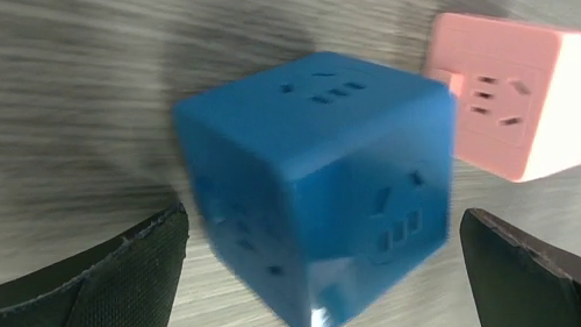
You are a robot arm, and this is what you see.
Q: If the pink cube located at x=535, y=87 tows the blue plastic cube located at x=317, y=155 behind it, which way is the pair heading in the image, right or left?
A: right
Q: Would the pink cube located at x=535, y=87 need a longer hook than the blue plastic cube located at x=317, y=155 to pull it in to the camera?
A: yes
Q: From the camera's view, does putting your hand on the right side of the blue plastic cube located at x=317, y=155 and pushing move the blue plastic cube located at x=317, y=155 toward the pink cube located at x=535, y=87?
A: no
Q: If pixel size alone were used to judge real size, would that method overestimate or underestimate the blue plastic cube located at x=317, y=155 relative to the pink cube located at x=535, y=87?
A: overestimate
Q: With a gradient filter shading the upper part of the frame, which of the pink cube located at x=535, y=87 or the blue plastic cube located at x=317, y=155 receives heavier shading?
A: the pink cube
